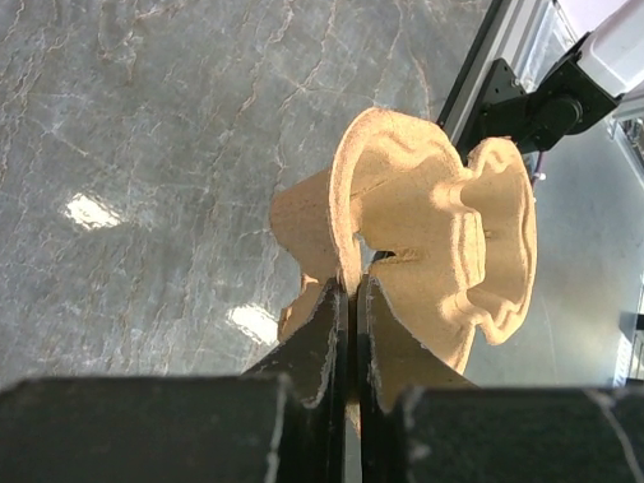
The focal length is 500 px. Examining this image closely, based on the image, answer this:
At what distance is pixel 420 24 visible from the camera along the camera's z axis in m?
0.502

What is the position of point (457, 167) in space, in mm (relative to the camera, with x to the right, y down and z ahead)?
(56, -31, 202)

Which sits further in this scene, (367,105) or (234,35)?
(367,105)

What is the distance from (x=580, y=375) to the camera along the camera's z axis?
0.650 meters

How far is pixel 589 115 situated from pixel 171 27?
364mm

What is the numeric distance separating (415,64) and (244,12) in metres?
0.192

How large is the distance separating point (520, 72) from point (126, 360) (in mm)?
561

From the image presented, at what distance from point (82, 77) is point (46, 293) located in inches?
5.08

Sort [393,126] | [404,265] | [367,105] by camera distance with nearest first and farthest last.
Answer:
[393,126] → [404,265] → [367,105]

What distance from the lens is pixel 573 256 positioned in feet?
2.171

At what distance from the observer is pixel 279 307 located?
378 millimetres

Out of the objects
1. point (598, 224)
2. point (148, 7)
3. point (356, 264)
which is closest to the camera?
point (356, 264)

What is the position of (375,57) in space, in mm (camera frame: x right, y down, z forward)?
(50, -171, 458)

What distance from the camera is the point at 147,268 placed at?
1.056 feet

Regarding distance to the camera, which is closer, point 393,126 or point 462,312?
point 393,126

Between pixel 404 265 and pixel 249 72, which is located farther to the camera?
pixel 249 72

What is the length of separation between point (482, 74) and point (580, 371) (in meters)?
0.414

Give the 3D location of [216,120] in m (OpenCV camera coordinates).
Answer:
(-0.074, -0.086, 0.357)

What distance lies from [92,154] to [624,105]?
31.44 inches

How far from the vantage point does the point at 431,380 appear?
75mm

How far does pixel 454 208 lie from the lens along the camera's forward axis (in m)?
0.205

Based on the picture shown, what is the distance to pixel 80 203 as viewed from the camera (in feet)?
0.988

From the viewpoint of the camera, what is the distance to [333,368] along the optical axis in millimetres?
81
